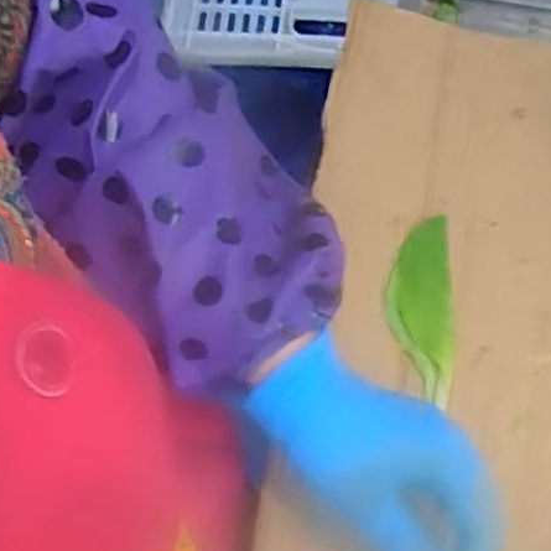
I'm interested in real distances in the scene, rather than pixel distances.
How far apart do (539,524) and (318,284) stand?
0.219 meters

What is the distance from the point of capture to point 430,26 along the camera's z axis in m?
0.596

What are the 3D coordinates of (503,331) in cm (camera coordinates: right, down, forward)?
(14.8, 3.7, 50.7)

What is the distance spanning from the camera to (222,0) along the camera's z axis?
91.7 centimetres

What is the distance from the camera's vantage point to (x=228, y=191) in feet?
1.138

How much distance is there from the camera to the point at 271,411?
349 millimetres

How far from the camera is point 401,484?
33.7cm

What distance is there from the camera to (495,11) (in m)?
0.619

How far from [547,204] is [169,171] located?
30.1cm

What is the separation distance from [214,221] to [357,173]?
0.674 ft

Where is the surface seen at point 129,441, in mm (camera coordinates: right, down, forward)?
(-45, 51, 240)

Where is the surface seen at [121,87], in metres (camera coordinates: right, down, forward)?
(-0.064, -0.077, 0.355)

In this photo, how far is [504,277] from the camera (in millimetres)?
520

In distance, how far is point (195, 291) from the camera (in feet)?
1.102

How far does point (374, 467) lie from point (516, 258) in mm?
239

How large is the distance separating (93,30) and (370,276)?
0.240 meters

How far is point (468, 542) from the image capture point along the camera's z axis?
335 mm

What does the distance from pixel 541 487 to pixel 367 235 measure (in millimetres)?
193
